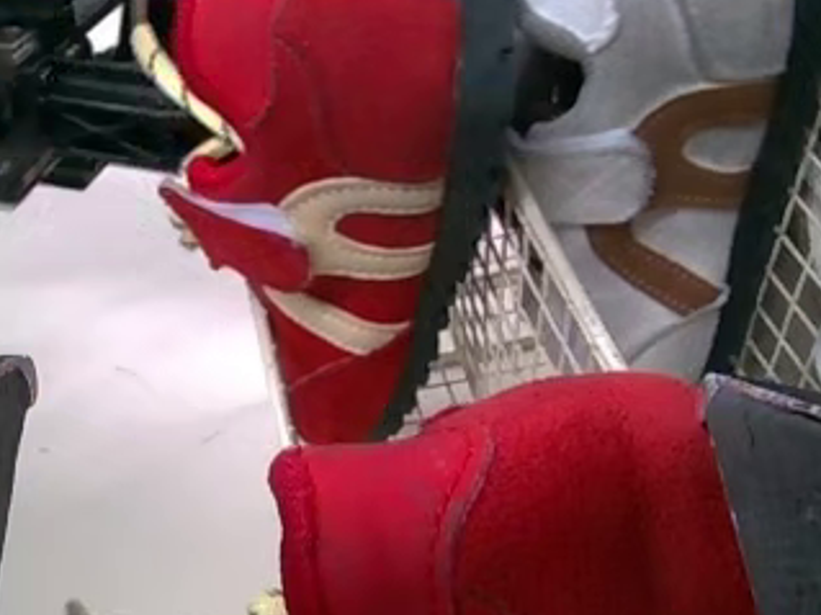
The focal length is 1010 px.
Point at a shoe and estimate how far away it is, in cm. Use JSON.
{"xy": [348, 68], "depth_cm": 20.6}
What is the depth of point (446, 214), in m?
0.23
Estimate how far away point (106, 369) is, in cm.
39.2
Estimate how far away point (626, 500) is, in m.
0.11
